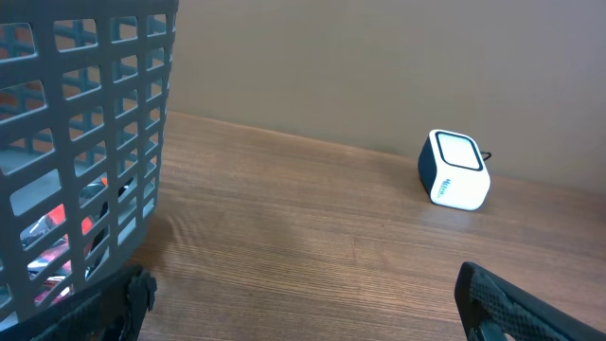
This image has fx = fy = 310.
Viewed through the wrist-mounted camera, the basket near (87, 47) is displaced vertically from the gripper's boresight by 0.061 m up.
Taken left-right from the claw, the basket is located 0.108 m to the left.
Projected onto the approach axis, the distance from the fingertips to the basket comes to 0.093 m.
